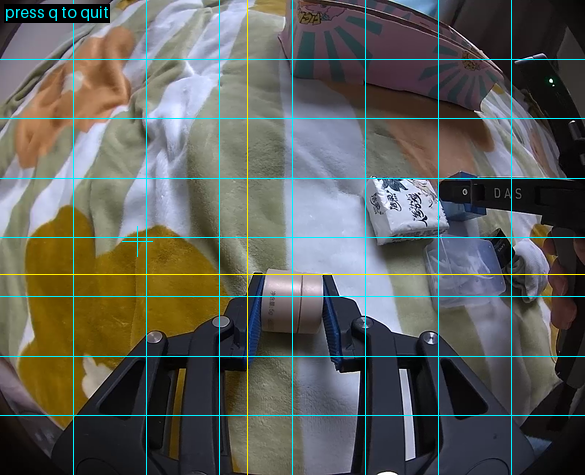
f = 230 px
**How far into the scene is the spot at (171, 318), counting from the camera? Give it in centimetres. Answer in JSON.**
{"value_cm": 11.8}

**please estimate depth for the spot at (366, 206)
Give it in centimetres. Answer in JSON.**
{"value_cm": 16.4}

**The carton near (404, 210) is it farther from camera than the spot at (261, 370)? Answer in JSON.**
{"value": true}

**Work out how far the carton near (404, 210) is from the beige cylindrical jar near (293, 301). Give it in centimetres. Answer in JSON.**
{"value_cm": 10.2}

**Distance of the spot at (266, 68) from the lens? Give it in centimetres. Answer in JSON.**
{"value_cm": 22.8}

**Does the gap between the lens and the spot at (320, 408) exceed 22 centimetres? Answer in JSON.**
{"value": false}

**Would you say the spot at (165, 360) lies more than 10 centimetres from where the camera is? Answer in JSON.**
{"value": false}

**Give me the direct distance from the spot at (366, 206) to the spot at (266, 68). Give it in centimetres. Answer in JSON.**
{"value_cm": 21.5}

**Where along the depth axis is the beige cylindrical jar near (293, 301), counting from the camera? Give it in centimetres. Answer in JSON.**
{"value_cm": 10.3}

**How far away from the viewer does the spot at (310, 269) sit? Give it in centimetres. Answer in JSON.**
{"value_cm": 14.4}

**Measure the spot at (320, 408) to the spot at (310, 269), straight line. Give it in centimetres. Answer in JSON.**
{"value_cm": 9.3}

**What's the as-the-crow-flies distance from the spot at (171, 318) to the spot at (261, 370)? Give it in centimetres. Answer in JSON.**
{"value_cm": 6.5}

